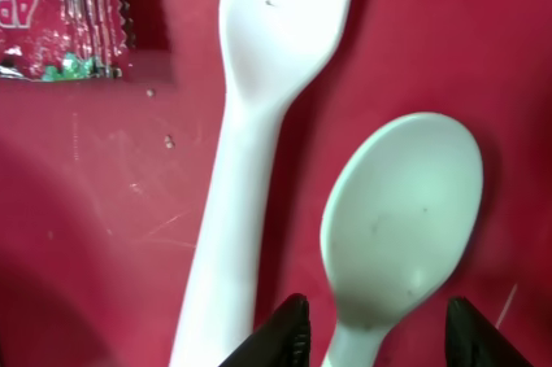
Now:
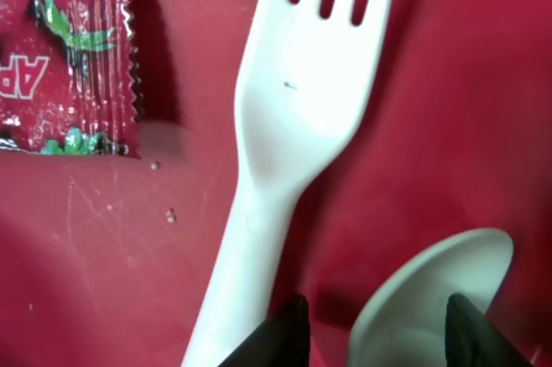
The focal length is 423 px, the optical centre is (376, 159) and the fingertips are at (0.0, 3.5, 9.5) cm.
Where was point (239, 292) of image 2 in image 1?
[234, 208]
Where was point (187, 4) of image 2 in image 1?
out of view
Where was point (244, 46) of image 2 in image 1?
out of view
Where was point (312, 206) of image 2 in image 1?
[301, 130]
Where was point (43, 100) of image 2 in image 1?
[39, 27]
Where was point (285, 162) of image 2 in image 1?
[270, 77]
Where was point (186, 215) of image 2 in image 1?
[183, 141]
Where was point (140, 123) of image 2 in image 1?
[132, 49]
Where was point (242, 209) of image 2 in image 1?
[231, 126]
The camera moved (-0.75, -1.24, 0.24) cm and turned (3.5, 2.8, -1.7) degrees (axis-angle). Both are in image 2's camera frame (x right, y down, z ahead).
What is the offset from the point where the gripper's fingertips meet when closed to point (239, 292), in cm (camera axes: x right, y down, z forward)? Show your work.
Match in image 1: (234, 208)
Lens distortion: small
Corrected for the turn = (234, 208) rotated by (-3.5, -2.8, 1.7) degrees = (207, 231)
Parallax in y = 231 - 292 = -61 px
Pixels from centre = 231 - 159 = 72 px
Depth = (focal length * move down - pixels from centre * move ahead) / parallax = (423 * (-1.24) - 72 * 0.24) / (-61) = (-524.52 - 17.28) / (-61) = -541.8 / (-61) = 8.9 cm
Right of the camera = (x - centre x) * depth / focal length = (239 - 376) * 8.9 / 423 = -2.9 cm
Down from the camera = (y - centre y) * depth / focal length = (292 - 159) * 8.9 / 423 = 2.8 cm
From the fingertips = (right, down, depth) - fingertips = (-2.9, 2.8, 8.9) - (0.0, 3.5, 9.5) = (-2.9, -0.7, -0.6) cm
Between the fingers? maybe
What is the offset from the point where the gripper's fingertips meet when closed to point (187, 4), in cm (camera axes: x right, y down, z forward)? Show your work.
Match in image 1: out of view, so can't triangulate
Depth: about 8.3 cm
Right of the camera = (x - centre x) * depth / focal length = (187 - 376) * 8.3 / 423 = -3.7 cm
Down from the camera = (y - centre y) * depth / focal length = (4 - 159) * 8.3 / 423 = -3.0 cm
From the fingertips = (right, down, depth) - fingertips = (-3.7, -3.0, 8.3) - (0.0, 3.5, 9.5) = (-3.7, -6.5, -1.2) cm
Between the fingers? no
